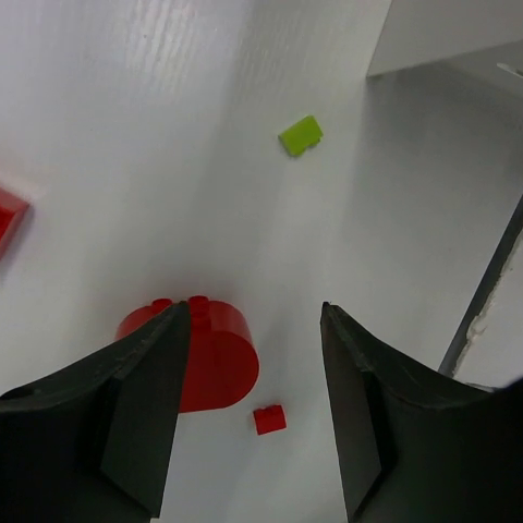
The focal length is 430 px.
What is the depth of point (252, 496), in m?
0.25
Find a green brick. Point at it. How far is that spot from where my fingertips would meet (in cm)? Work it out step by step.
Where the fingertips would meet: at (253, 315), depth ≈ 14.9 cm
Green brick: at (304, 135), depth ≈ 18.1 cm
Forward = object depth - fingertip depth = 18.1 - 14.9 = 3.2 cm
Right of the fingertips ≈ 2.0 cm
Down from the fingertips ≈ -7.2 cm
Straight-line distance = √(forward² + right² + down²) = √(3.2² + 2.0² + (-7.2)²) = 8.1 cm
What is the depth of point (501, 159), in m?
0.21
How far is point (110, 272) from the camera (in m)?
0.19
